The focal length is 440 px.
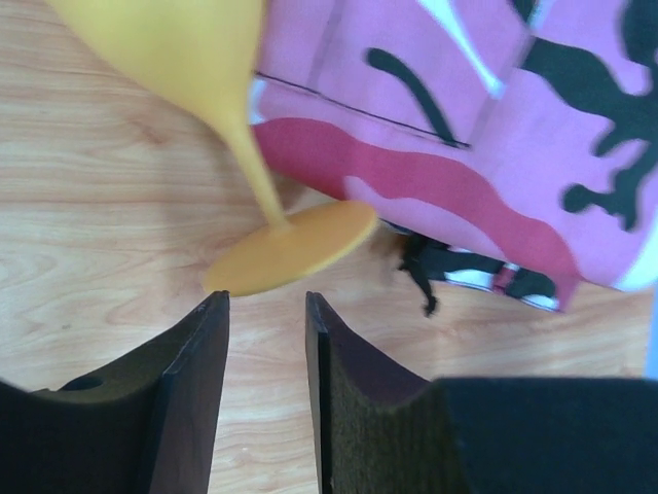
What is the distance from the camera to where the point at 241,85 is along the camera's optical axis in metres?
0.15

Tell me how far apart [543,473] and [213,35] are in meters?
0.14

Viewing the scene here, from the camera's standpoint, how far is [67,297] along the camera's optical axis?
174 mm

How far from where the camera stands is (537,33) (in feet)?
0.57

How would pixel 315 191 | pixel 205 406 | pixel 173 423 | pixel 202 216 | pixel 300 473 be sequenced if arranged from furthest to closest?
pixel 300 473
pixel 315 191
pixel 202 216
pixel 205 406
pixel 173 423

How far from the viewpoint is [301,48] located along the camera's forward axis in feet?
0.53

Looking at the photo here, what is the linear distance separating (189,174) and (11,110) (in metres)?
0.07

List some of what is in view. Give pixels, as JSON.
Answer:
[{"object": "yellow wine glass", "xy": [294, 250]}]

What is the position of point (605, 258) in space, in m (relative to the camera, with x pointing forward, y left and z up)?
(0.230, -0.134, -0.006)

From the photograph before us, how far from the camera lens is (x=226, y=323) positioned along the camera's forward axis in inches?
5.59

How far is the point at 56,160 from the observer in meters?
0.17

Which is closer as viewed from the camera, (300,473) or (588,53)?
(588,53)

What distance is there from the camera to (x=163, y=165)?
18.6cm

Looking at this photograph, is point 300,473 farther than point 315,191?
Yes

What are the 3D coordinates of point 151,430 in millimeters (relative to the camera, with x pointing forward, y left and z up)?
(62, 26, -27)

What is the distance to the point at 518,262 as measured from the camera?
0.23 meters

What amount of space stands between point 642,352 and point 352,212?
1.107ft

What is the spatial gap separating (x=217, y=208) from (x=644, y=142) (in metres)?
0.19
